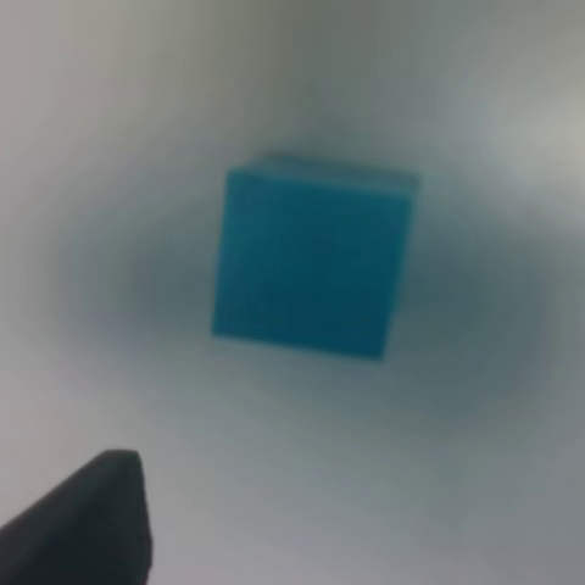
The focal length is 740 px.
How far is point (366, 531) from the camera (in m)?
0.242
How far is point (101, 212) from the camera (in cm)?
21.5
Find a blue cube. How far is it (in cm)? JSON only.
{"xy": [315, 230], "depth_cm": 18.7}
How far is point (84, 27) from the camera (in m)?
0.198
